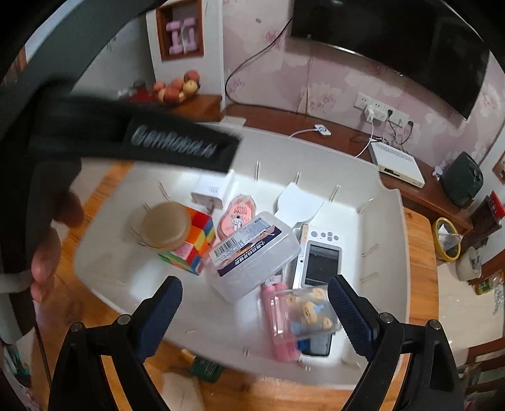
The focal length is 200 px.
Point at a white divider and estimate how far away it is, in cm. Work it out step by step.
Location: (298, 202)
Edges: (280, 194), (312, 218)
Apparent size = sqrt((312 - 280)**2 + (218 - 194)**2) = 40 px
Real size ~ 5.2 cm
Depth = focal length * real size / apparent size = 200 * 5.2 / 40 = 26.0 cm
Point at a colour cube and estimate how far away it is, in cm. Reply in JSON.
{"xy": [194, 243], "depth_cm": 17.7}
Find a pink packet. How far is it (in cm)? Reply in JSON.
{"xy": [236, 214], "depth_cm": 23.8}
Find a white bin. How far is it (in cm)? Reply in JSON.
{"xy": [388, 240], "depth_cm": 18.3}
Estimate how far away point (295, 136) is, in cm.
83.9
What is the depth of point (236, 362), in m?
0.118
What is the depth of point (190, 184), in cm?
28.3
